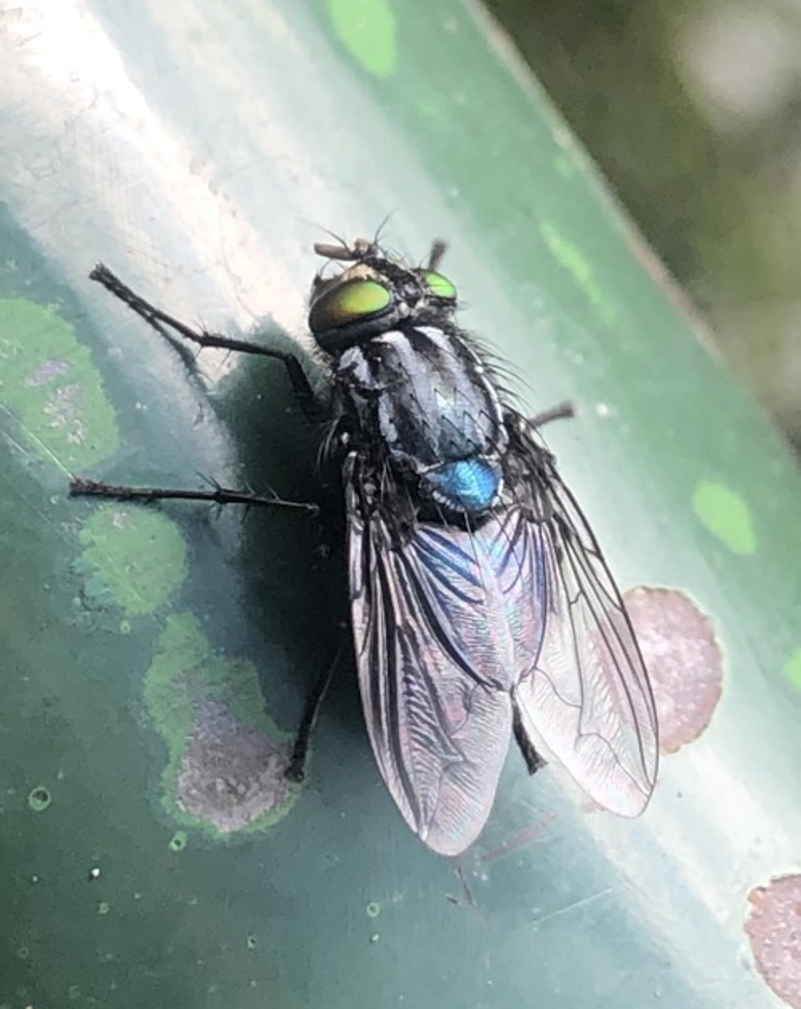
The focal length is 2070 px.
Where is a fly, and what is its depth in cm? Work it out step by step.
Location: (450, 556)
Endpoints: (316, 249), (623, 816)
Span in pixels = sqrt((623 - 316)**2 + (816 - 249)**2) = 645 px
Physical span ~ 1.2 cm
Depth = focal length * physical span / span in pixels = 2070 * 1.2 / 645 = 3.9 cm
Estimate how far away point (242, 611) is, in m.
0.034
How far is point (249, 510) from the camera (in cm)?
3.5
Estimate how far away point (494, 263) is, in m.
0.040
